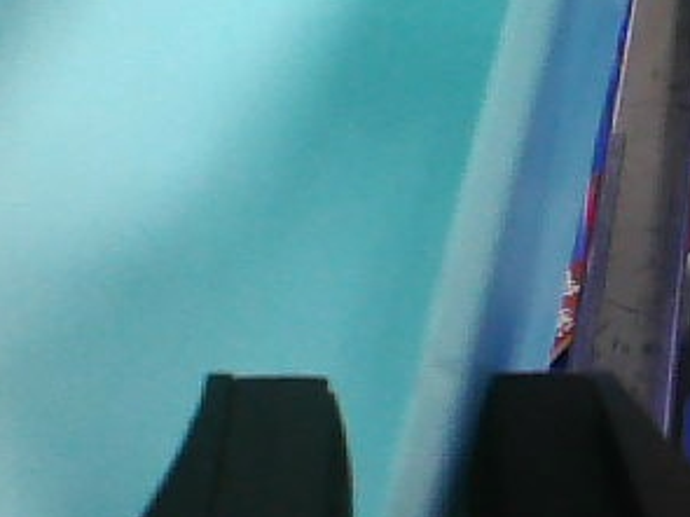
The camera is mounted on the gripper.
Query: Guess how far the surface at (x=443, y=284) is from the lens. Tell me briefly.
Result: Approximately 117 millimeters.
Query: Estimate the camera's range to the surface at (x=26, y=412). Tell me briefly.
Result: Approximately 219 millimeters.
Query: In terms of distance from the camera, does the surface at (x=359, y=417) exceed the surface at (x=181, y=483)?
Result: Yes
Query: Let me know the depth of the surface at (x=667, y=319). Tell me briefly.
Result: Around 441 millimeters.
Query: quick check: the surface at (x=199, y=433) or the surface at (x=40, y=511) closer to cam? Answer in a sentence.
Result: That would be the surface at (x=199, y=433).
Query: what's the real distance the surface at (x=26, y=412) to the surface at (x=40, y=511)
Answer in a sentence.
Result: That's roughly 19 millimeters.
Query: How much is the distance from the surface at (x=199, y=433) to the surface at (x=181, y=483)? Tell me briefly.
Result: Estimated: 7 millimeters.
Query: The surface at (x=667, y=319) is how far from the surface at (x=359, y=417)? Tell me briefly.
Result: Around 247 millimeters, point to point.
